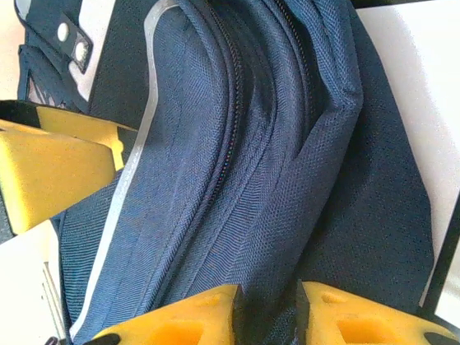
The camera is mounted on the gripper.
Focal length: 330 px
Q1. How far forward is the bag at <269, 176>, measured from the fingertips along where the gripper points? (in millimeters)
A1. 29

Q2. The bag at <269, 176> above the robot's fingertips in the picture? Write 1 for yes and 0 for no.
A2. 1

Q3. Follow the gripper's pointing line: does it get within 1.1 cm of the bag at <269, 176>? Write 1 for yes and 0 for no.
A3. 0

